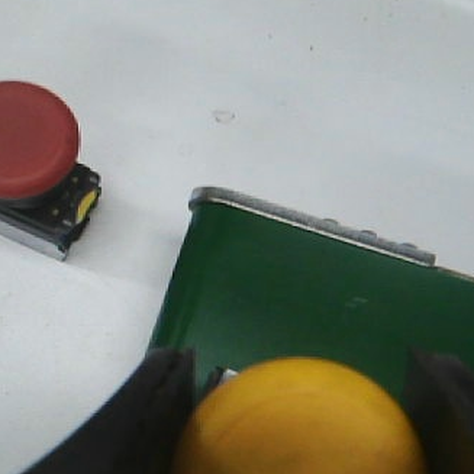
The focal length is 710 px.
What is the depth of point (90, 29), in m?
0.308
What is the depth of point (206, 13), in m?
0.322
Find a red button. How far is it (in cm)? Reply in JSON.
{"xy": [10, 131], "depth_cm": 21.0}
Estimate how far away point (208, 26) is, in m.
0.320
